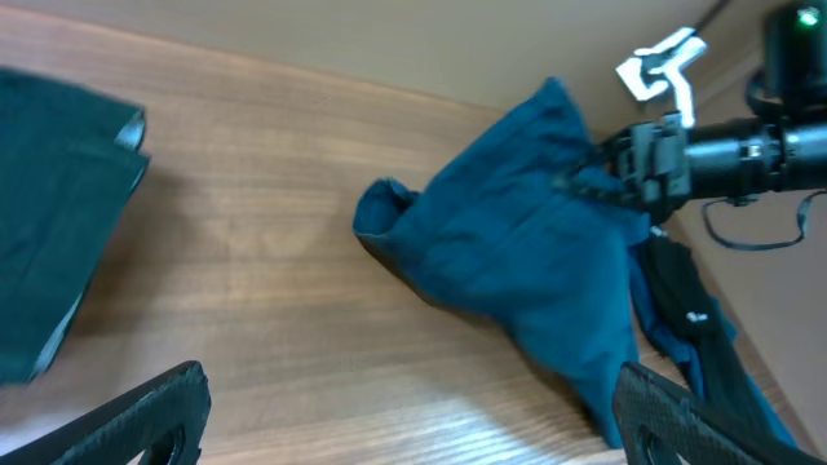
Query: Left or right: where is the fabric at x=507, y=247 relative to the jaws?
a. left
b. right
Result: b
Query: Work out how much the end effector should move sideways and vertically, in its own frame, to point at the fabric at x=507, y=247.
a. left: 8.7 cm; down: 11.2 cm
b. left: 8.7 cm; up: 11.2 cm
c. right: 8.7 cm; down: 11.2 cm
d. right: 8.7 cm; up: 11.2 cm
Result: c
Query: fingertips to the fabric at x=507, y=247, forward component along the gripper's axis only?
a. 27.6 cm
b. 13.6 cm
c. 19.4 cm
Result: a
